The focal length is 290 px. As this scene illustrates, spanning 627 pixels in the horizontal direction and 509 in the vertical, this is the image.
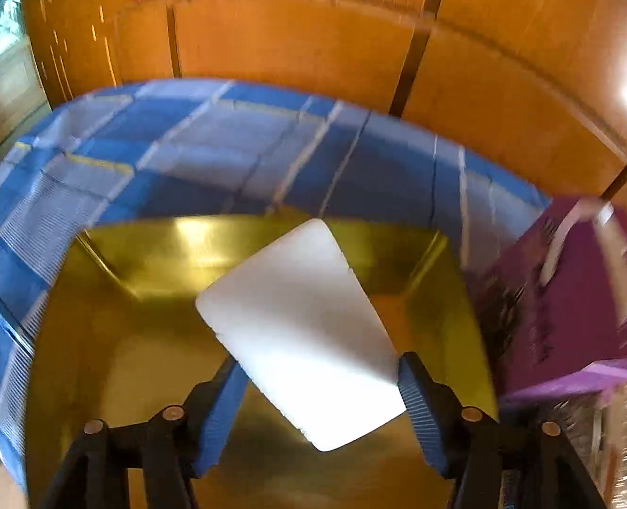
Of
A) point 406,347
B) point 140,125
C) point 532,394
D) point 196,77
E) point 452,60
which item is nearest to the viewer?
point 532,394

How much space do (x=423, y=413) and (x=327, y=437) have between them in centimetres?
5.8

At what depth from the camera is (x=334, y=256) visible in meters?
0.100

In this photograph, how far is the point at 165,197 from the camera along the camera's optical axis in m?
0.246

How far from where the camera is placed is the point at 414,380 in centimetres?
8.9

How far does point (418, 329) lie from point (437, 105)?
314 millimetres

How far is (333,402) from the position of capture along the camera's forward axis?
0.353ft

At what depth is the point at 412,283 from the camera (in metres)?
0.214

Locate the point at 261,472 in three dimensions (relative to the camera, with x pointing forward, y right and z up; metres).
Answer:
(0.137, -0.033, -0.130)

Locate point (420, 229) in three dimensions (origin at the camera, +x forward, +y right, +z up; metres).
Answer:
(0.182, 0.070, 0.018)

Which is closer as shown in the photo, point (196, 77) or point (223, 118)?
point (223, 118)

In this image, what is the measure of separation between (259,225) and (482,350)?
0.155 metres

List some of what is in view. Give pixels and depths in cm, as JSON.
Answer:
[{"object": "open gold box", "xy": [174, 252], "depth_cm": 19.5}]

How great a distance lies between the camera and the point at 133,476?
0.396 feet

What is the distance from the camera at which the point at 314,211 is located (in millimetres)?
246

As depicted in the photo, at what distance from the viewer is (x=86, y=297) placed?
175 mm

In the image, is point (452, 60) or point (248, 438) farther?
point (452, 60)

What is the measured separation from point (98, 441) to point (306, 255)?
9.1 cm
